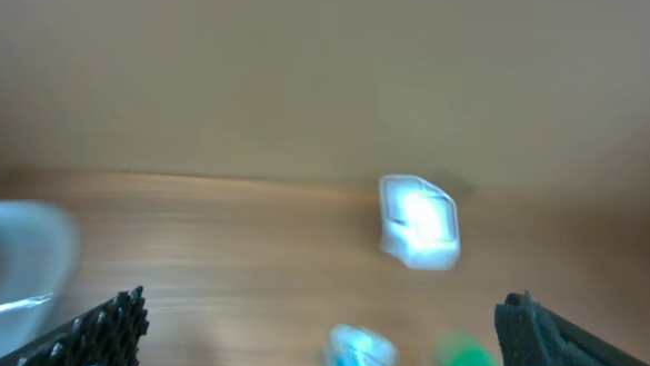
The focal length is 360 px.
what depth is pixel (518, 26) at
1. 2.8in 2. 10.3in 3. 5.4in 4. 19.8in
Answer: 4
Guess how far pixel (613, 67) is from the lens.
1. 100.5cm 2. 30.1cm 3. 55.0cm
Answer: 3
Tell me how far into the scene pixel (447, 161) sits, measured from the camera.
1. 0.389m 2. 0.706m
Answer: 2
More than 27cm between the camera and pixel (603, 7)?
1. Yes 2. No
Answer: 1
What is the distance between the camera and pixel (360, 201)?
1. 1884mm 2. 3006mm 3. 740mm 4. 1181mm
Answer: 3
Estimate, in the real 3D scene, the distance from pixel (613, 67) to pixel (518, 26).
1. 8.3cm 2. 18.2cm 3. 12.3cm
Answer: 2
